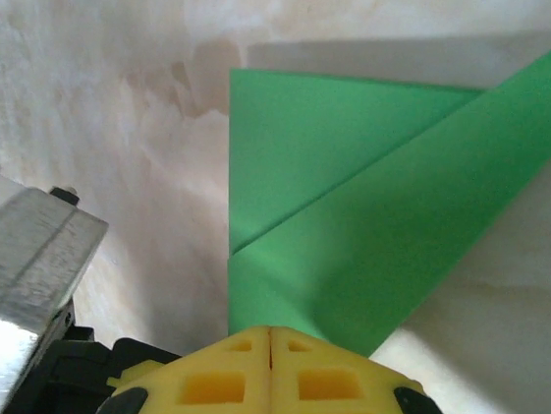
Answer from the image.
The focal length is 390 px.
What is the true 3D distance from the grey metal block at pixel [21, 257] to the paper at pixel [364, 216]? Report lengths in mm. 79 mm
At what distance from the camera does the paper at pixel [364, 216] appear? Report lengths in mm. 99 mm
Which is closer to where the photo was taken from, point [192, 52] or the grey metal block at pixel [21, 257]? the grey metal block at pixel [21, 257]
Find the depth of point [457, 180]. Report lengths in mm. 82 mm
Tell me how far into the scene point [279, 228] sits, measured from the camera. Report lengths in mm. 121 mm
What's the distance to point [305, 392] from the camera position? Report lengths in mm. 73 mm
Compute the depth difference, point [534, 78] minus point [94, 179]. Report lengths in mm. -146 mm
